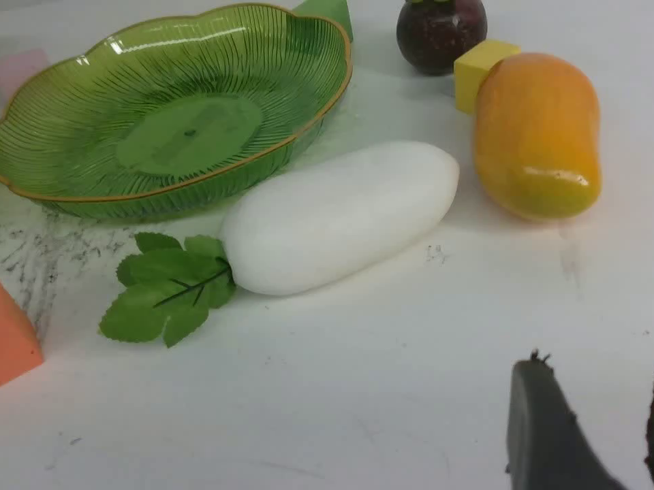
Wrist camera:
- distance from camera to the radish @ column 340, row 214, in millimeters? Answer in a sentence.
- The range from the camera to the radish @ column 340, row 214 is 282 mm.
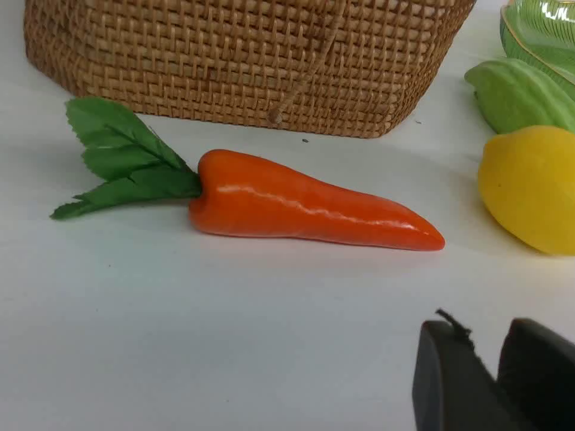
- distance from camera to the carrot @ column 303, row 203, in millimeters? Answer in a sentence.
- The range from the camera to the carrot @ column 303, row 203 is 258 mm.
